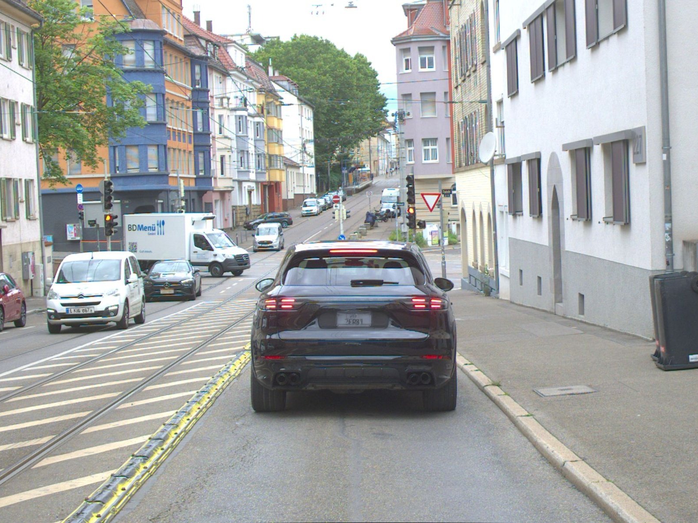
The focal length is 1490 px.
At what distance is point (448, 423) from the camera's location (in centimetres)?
1403

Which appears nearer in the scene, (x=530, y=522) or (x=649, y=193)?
(x=530, y=522)

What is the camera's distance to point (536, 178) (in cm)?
3450

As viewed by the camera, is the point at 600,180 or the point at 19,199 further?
the point at 19,199

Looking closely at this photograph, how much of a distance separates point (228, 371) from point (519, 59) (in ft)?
61.9

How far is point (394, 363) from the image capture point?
1335 cm

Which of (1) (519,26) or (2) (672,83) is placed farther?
(1) (519,26)

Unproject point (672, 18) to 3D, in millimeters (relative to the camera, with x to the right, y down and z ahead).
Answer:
(4403, -3288, 20283)

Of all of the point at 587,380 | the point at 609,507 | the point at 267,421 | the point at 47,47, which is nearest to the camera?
the point at 609,507

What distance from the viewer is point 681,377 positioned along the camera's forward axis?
52.8 feet

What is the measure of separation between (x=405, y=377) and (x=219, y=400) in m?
2.86

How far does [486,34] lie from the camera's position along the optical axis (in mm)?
48071

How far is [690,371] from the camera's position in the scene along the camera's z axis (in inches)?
637

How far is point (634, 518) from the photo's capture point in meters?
8.40

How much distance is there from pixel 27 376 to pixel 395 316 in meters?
8.67

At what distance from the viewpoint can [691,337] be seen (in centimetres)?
1619

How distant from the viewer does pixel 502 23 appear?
4198 centimetres

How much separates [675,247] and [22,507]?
12.9 meters

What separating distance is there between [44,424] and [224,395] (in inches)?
90.1

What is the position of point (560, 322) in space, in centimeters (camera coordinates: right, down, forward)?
(403, 116, 2847)

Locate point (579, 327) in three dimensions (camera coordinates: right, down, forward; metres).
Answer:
(4.05, 1.15, 26.26)

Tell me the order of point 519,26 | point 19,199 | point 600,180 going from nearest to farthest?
point 600,180
point 519,26
point 19,199

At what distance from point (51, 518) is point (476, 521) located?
8.47 feet
